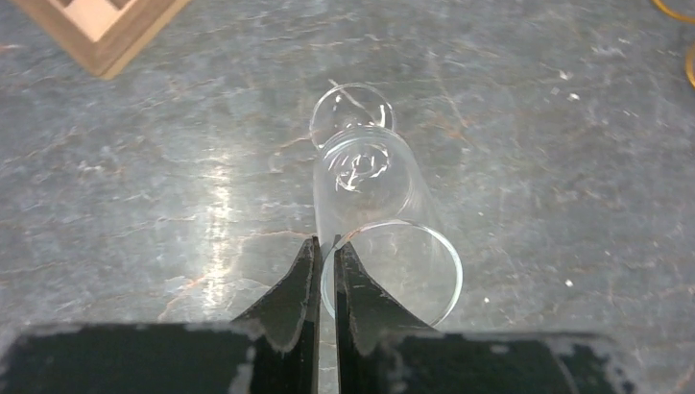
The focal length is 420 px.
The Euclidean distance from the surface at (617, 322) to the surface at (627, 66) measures 285 millimetres.
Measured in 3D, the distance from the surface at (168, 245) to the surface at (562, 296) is 424 millimetres.
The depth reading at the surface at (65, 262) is 384 millimetres.
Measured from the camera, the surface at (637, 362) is 498 millimetres away.
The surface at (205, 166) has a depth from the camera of 392 millimetres.
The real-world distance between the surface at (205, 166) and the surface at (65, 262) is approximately 162 millimetres.
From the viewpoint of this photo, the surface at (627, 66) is 442 millimetres away.
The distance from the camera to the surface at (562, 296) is 469 millimetres.
